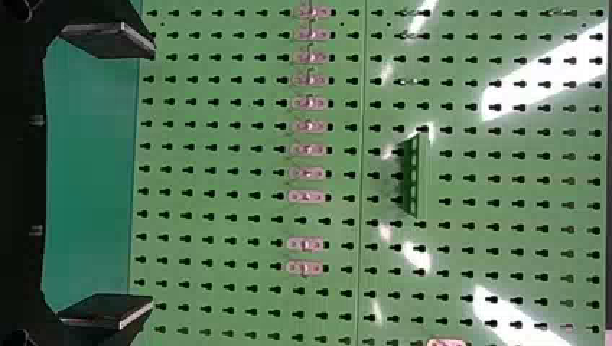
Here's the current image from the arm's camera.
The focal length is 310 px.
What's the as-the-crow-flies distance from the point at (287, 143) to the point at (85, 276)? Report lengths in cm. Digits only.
46.3

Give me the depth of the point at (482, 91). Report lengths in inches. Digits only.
25.5

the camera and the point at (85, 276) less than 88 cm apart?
Yes.

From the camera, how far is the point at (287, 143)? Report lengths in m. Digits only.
0.670

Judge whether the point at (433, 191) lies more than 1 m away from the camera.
No.

